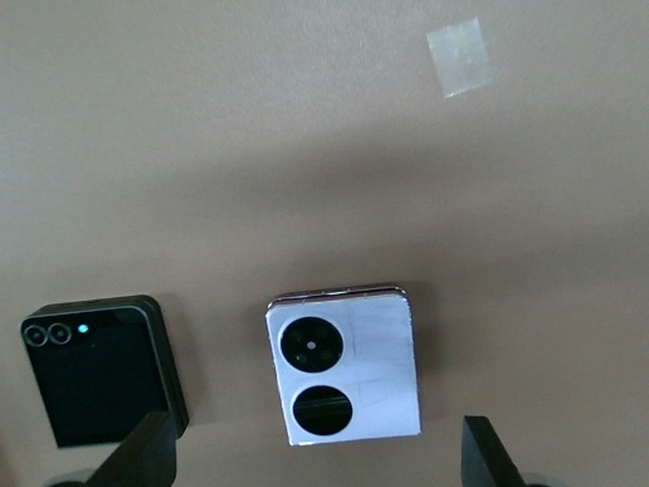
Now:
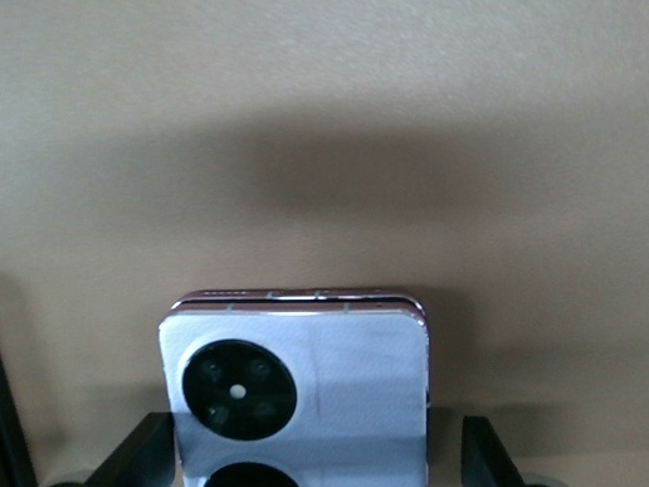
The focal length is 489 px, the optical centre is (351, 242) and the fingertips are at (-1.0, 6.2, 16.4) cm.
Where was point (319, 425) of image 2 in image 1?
[355, 360]
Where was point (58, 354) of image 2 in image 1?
[202, 338]
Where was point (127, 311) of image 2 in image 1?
[243, 308]
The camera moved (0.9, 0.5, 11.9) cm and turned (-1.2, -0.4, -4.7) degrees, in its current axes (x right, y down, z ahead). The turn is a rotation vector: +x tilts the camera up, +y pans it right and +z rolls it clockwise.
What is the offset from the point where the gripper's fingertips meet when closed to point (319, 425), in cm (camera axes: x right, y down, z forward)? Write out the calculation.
In image 1: (355, 360)
Lens distortion: small
Without the rotation = (355, 360) rotated by (1.2, 0.4, 4.7) degrees = (349, 349)
Shift in y = 349 - 425 = -76 px
Pixels from centre = 349 - 242 = 107 px
Depth = (focal length × move down - pixels from centre × move ahead) / shift = (489 × 0.5 - 107 × 11.9) / (-76) = (244.5 - 1273.3) / (-76) = -1028.8 / (-76) = 13.5 cm
Right of the camera = (x - centre x) × depth / focal length = (319 - 351) × 13.5 / 489 = -0.9 cm
Down from the camera = (y - centre y) × depth / focal length = (425 - 242) × 13.5 / 489 = 5.1 cm
Offset = (right, down, depth) - fingertips = (-0.9, 5.1, 13.5) - (-1.0, 6.2, 16.4) = (0.1, -1.1, -2.9) cm
If I closed now, would that point be between the fingertips? maybe
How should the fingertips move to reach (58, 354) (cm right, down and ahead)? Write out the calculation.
In image 1: (202, 338)
Lens distortion: small
Without the rotation = (202, 338) rotated by (1.2, 0.4, 4.7) degrees = (199, 315)
Shift in x = 199 - 58 = 141 px
Pixels from centre = 199 - 351 = -152 px
Depth = (focal length × move right - pixels from centre × move ahead) / shift = (489 × 0.9 - (-152) × 11.9) / 141 = (440.1 - (-1808.8)) / 141 = 2248.9 / 141 = 15.9 cm
Right of the camera = (x - centre x) × depth / focal length = (58 - 351) × 15.9 / 489 = -9.5 cm
Down from the camera = (y - centre y) × depth / focal length = (354 - 242) × 15.9 / 489 = 3.6 cm
Offset = (right, down, depth) - fingertips = (-9.5, 3.6, 15.9) - (-1.0, 6.2, 16.4) = (-8.5, -2.6, -0.5) cm
If I closed now, would that point be between the fingertips? no
